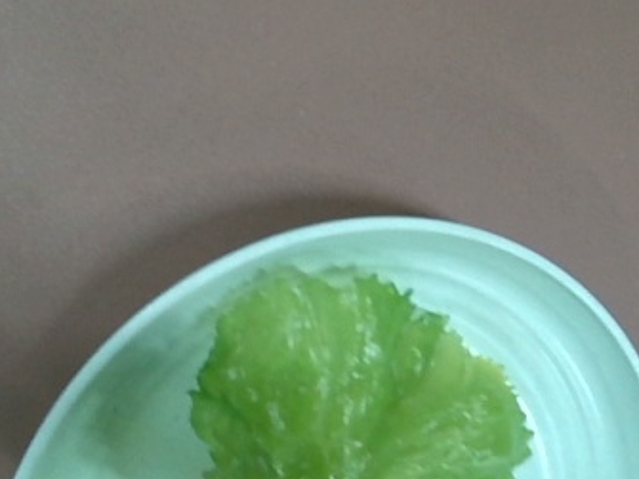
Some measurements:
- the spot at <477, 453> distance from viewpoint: 181 millimetres
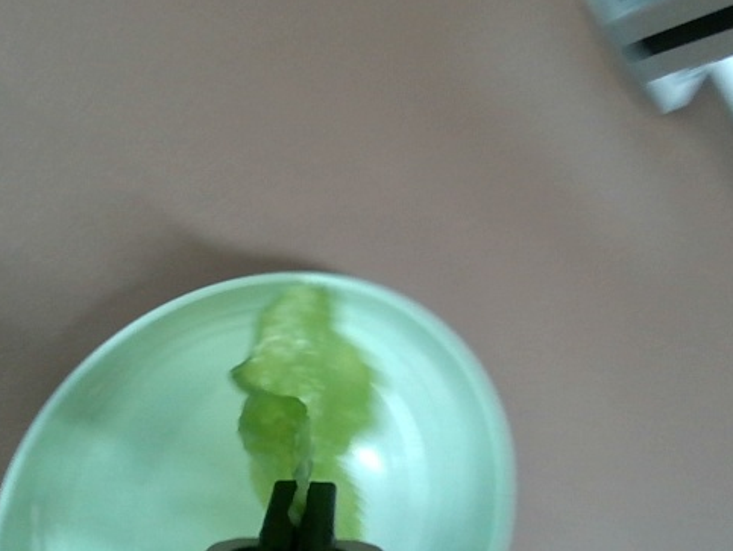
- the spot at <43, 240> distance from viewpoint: 191 millimetres
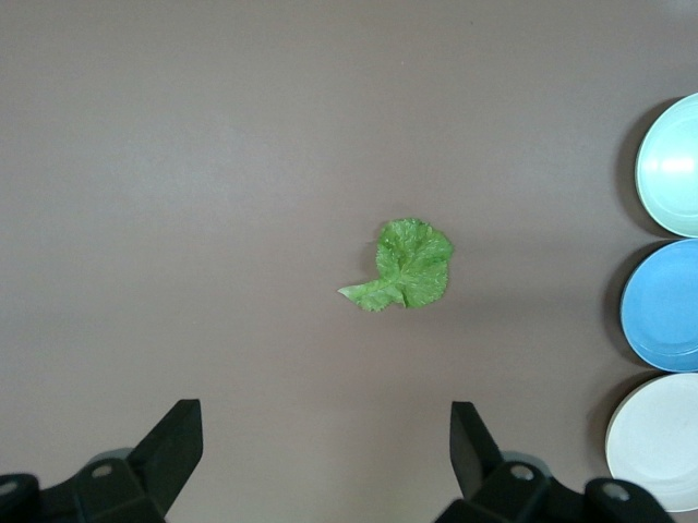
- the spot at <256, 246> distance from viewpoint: 605 millimetres
